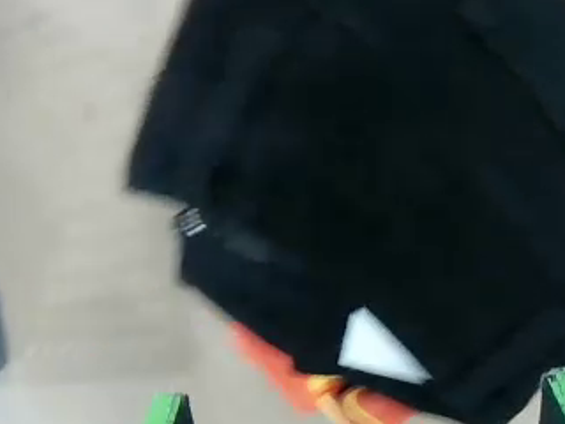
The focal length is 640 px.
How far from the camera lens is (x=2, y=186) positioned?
385 millimetres

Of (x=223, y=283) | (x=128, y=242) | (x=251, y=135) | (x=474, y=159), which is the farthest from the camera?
(x=128, y=242)

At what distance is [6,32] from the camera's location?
0.378 m

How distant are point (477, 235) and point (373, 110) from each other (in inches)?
2.42

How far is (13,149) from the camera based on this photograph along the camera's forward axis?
0.381 meters

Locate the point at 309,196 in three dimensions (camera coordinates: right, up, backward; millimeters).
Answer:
(9, 5, -210)

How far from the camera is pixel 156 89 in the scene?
0.219 meters

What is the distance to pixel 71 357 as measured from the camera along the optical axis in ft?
1.251

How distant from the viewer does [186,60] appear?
0.697 feet

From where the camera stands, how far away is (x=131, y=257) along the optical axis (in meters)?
0.366

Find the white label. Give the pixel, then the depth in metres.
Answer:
(380, 343), 0.251 metres

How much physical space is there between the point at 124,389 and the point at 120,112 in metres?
0.166

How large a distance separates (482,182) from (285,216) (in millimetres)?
74

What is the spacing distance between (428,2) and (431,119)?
0.137ft

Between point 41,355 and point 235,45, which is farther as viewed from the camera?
point 41,355

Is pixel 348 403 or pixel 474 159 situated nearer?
pixel 474 159

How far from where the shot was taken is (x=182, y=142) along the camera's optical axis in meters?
0.205

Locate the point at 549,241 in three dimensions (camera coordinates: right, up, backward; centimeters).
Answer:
(9.9, -1.1, -22.2)
